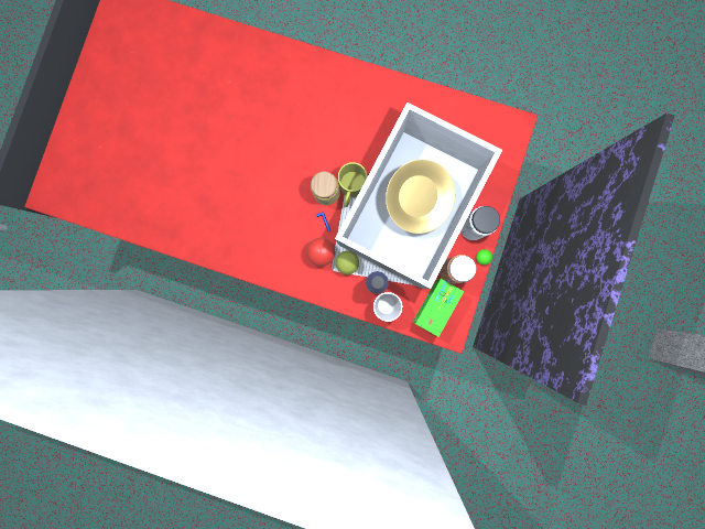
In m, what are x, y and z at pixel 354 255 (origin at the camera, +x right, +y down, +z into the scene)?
(0.004, -0.025, 1.243)

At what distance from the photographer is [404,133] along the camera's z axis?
1303 mm

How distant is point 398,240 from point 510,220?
1070 millimetres

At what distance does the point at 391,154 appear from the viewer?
4.233 ft

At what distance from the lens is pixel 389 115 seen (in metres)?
1.31

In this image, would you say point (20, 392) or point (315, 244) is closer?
point (20, 392)

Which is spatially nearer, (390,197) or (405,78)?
(390,197)

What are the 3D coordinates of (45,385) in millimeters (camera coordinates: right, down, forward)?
(-548, 215, 827)

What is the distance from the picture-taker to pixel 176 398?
0.97 m

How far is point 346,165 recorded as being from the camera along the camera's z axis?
48.18 inches

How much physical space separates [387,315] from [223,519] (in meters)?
1.51

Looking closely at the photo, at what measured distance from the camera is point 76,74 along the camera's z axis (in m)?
1.34

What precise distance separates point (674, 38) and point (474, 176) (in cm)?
168.9

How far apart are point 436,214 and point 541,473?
1.51 m

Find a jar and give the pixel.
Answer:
(325, 187)

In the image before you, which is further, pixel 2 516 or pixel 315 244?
pixel 2 516

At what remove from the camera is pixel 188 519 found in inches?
83.61

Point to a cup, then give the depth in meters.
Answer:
(388, 306), 1.280 meters

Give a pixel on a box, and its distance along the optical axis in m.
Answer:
(437, 306), 1.203 m

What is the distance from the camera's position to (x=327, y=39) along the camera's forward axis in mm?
2226
